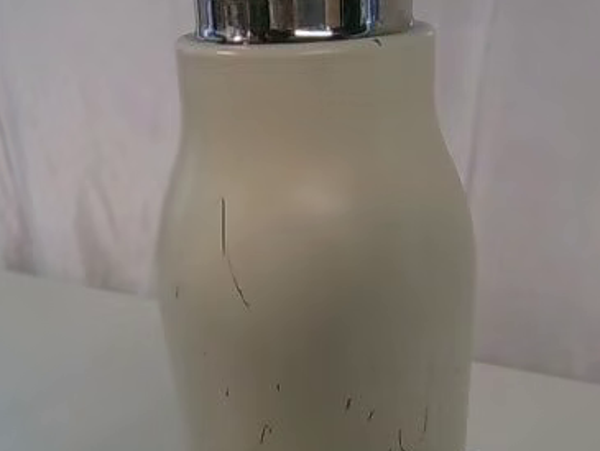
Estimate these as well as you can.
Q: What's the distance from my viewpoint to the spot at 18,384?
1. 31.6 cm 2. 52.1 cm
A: 2
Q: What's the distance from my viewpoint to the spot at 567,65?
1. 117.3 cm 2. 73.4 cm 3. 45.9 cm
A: 3
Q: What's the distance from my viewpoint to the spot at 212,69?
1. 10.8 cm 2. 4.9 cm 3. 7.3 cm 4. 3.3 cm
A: 1
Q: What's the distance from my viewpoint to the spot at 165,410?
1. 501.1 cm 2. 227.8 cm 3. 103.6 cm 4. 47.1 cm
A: 4
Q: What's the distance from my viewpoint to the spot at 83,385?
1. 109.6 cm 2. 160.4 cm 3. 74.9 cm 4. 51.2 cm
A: 4
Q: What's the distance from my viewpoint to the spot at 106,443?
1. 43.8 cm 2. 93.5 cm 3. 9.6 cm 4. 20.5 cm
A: 1
